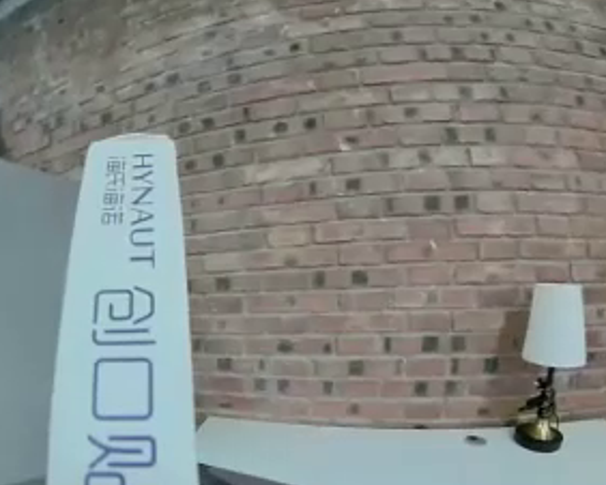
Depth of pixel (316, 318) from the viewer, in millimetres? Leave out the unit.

896

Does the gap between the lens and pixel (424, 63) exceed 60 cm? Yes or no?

Yes.

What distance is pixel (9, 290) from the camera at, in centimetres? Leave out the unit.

52.1

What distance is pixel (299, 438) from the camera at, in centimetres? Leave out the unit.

80.1

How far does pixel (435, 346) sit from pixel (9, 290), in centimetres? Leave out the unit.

108.5

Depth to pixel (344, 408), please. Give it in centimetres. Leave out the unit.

87.7

